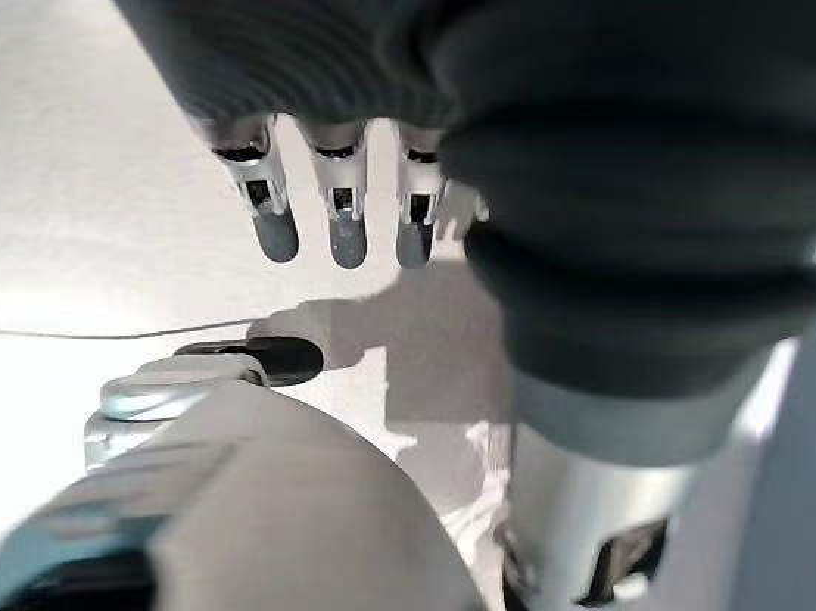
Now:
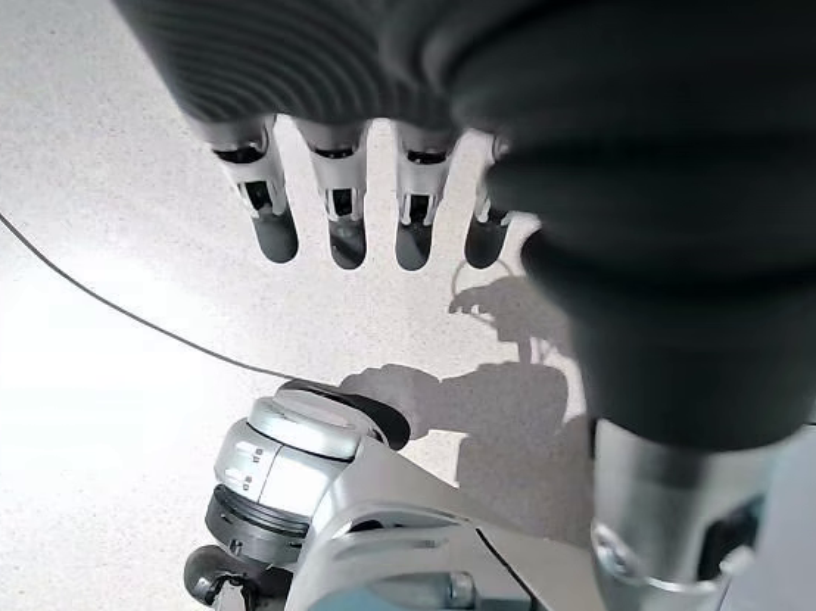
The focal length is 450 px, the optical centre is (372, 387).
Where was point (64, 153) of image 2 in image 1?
out of view
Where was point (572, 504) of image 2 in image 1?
[495, 370]
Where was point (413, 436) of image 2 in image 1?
[329, 365]
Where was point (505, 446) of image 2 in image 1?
[419, 339]
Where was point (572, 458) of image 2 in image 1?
[483, 328]
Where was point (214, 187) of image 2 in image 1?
[7, 171]
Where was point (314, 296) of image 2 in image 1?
[169, 254]
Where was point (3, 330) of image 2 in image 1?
out of view
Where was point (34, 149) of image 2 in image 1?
out of view
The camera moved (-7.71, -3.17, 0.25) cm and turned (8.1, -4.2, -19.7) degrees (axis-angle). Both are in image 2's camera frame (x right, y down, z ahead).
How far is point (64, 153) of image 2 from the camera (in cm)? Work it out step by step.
In image 1: out of view, so can't triangulate
Depth ~ 52.7 cm
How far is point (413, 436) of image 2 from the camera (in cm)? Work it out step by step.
In image 1: (329, 365)
Lens distortion: small
Corrected for the turn = (329, 365) rotated by (-8.1, 4.2, 19.7) degrees = (361, 420)
Disparity in x = 361 - 413 = -52 px
Pixels from centre = 361 - 372 = -11 px
Depth = (focal length * move right - pixels from centre * move ahead) / disparity = (450 * (-7.71) - (-11) * 0.25) / (-52) = (-3469.5 - (-2.75)) / (-52) = -3466.75 / (-52) = 66.7 cm
